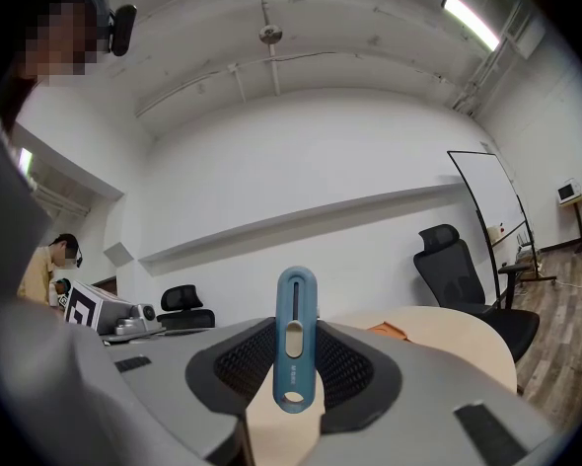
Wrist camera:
depth to point <400, 156> (cm): 103.4
camera depth of the box near <387, 330> (cm): 39.1
depth of point <382, 163> (cm): 101.6
depth to point <221, 271> (cm): 100.1
distance camera to point <294, 244> (cm): 102.5
